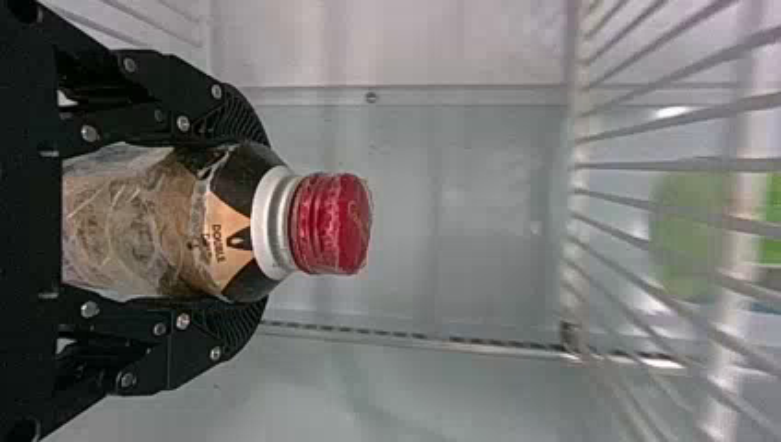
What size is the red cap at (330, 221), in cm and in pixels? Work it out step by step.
Actual span ≈ 3.7 cm
Edges: (330, 175), (330, 273)
Span in the image = 273 - 175 = 98 px
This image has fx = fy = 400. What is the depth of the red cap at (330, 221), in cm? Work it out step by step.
Distance = focal length · actual span / span in the image = 400 · 3.7 / 98 = 15.1 cm
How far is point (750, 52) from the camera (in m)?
0.113
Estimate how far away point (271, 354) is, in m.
0.273
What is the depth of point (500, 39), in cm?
28.7
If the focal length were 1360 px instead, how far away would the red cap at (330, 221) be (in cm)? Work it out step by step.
Distance = focal length · actual span / span in the image = 1360 · 3.7 / 98 = 51.3 cm
